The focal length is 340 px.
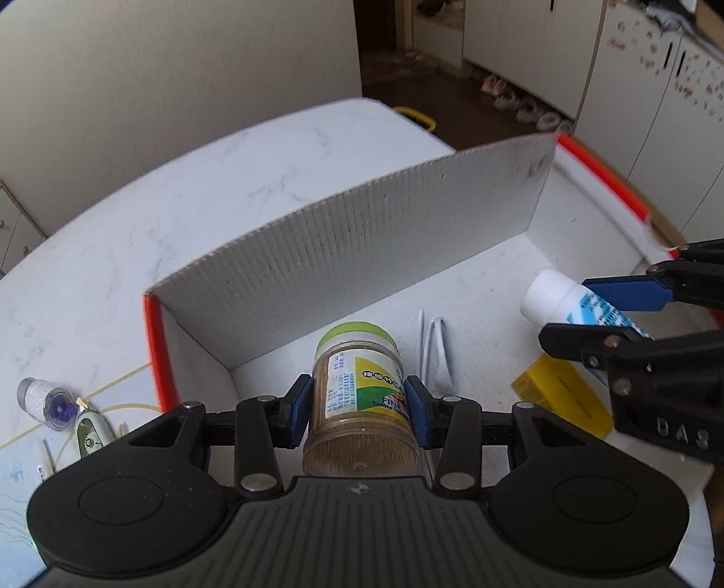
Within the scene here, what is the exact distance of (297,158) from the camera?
1.171 feet

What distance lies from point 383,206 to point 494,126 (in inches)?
75.47

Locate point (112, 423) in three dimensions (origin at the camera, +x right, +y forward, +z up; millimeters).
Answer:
(-204, 213, -101)

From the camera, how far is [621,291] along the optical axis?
134 mm

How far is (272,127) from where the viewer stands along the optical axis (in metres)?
0.401

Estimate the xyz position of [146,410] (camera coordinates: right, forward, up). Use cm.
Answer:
(-16.7, 22.0, -8.6)

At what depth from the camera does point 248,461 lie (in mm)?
68

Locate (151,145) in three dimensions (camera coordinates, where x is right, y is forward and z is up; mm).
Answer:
(-655, 843, 496)

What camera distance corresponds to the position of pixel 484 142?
1567 mm

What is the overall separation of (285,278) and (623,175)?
6.182 feet

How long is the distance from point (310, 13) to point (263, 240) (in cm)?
104.2

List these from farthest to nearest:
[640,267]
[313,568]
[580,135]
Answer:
[580,135] > [640,267] > [313,568]

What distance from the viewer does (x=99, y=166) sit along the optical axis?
0.784m

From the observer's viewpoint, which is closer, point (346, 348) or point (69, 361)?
point (346, 348)

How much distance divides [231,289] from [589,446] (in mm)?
169

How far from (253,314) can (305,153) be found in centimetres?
24.4

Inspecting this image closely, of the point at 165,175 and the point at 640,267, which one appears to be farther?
the point at 165,175

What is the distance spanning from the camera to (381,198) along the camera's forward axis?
0.175 metres

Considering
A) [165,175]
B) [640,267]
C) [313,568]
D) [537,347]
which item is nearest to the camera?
[313,568]

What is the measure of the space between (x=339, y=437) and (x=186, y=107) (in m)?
1.090

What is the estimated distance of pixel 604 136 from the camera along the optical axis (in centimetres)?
124.4

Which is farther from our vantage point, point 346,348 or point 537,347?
point 537,347

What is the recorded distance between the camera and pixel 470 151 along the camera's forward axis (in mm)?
175
